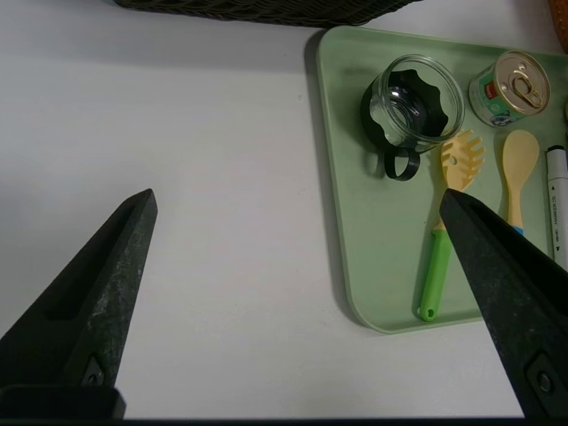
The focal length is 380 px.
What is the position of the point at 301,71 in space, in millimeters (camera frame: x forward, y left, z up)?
(331, -15, 123)

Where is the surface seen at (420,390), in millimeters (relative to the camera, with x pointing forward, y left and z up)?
(307, -108, -141)

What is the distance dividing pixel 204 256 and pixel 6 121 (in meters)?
0.16

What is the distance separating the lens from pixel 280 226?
0.30 meters

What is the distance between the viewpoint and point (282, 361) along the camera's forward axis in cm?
27.6

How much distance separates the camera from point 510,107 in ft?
1.18

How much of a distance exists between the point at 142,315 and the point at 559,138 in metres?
0.45

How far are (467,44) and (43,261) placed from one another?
42.3 centimetres

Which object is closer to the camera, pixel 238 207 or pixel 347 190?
pixel 238 207

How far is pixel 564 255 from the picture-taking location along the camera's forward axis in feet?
1.22

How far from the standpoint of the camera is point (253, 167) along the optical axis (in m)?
0.30

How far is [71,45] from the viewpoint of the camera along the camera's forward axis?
0.894 feet

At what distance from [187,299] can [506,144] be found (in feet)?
1.09

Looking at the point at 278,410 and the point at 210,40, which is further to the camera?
the point at 210,40

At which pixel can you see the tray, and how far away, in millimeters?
(380,236), 321 millimeters

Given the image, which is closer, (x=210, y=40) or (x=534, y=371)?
(x=534, y=371)

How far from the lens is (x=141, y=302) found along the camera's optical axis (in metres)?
0.25

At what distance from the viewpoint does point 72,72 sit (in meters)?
0.27
